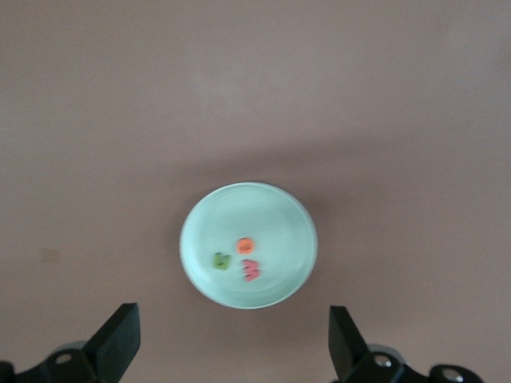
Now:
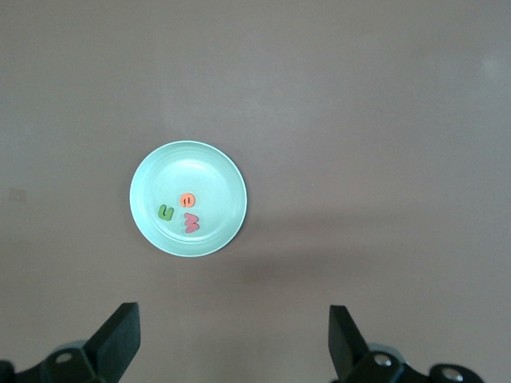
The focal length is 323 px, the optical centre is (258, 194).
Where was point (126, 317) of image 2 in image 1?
on the gripper
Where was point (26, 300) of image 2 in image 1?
hidden
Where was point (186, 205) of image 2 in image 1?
[245, 251]
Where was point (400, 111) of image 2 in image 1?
[489, 126]
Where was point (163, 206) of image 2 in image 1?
[218, 254]
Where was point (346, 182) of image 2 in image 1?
[425, 212]
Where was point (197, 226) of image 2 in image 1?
[257, 274]
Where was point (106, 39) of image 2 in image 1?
[134, 65]
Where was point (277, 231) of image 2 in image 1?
[347, 271]
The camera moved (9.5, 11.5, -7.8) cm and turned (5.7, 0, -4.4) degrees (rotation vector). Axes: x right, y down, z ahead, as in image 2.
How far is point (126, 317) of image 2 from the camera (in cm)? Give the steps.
In image 1: it moves with the camera, so can't triangulate
Estimated depth ~ 13.4 cm
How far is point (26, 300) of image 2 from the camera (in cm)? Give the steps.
In image 1: hidden, so can't triangulate
Estimated depth ~ 59.7 cm
